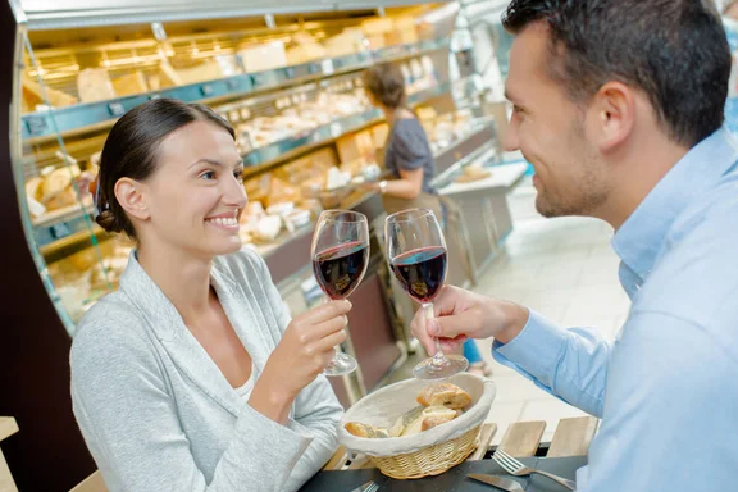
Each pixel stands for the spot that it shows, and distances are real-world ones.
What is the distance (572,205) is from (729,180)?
0.23m

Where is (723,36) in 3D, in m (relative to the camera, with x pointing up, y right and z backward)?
(0.28, 0.48, -1.00)

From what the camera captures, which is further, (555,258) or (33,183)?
(555,258)

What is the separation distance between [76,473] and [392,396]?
5.52 ft

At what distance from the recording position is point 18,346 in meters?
2.62

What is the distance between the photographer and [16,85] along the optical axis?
105 inches

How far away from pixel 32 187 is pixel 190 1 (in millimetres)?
1530

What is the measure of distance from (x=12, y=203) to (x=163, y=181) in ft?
4.02

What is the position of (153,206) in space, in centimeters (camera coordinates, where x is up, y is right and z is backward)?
(9, -50, -172)

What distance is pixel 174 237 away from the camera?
1719 mm

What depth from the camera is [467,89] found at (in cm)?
741

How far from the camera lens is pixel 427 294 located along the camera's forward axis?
1.44 metres

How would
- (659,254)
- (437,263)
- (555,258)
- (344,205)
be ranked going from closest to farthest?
1. (659,254)
2. (437,263)
3. (344,205)
4. (555,258)

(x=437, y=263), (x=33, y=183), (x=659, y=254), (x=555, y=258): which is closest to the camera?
(x=659, y=254)

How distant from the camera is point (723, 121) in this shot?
1035 millimetres

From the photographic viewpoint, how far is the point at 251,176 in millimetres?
4505

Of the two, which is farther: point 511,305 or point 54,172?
point 54,172

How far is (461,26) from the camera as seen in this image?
750 cm

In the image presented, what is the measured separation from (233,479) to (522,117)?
810 millimetres

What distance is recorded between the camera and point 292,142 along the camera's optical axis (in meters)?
4.25

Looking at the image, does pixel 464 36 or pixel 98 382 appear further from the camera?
pixel 464 36

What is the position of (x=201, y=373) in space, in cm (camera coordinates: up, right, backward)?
(-27, -35, -156)

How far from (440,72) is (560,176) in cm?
625
